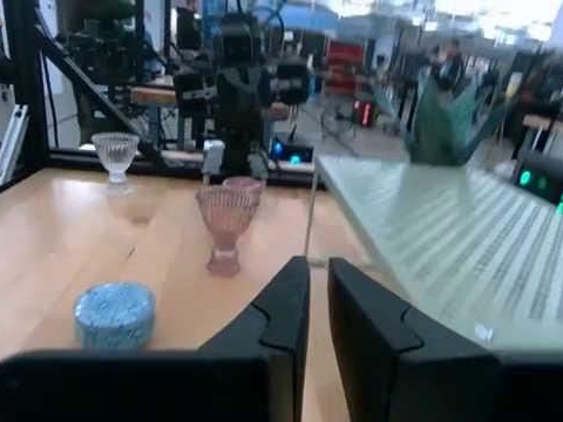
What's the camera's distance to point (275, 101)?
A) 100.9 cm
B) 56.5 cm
B
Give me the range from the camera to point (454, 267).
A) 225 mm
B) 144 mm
A
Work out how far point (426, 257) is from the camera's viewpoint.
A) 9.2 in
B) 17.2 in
A
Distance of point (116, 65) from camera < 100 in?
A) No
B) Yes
B
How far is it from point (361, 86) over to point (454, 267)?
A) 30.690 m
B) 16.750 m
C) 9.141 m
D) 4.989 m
D
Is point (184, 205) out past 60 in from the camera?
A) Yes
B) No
B
